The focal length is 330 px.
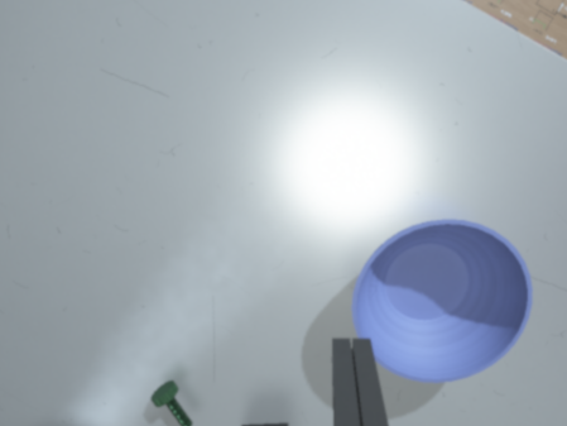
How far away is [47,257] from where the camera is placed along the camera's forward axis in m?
0.28

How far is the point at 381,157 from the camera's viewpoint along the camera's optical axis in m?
0.22

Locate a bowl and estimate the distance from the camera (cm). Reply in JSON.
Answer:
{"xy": [442, 300], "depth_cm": 23.9}

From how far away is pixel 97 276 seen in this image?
27.4 centimetres

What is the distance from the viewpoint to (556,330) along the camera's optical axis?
0.24m

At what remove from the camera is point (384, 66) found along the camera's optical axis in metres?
0.21

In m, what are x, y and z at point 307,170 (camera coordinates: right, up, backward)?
(0.018, 0.030, -0.233)

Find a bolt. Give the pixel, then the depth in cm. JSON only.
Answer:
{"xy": [169, 398], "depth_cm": 27.4}

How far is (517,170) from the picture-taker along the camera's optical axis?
0.700 ft

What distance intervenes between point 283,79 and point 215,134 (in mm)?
59

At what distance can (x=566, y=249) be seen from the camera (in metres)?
0.22

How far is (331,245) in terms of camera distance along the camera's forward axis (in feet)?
0.80

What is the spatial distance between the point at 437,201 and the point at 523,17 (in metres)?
1.16

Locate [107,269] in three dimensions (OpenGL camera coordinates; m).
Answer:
(-0.129, -0.042, -0.272)
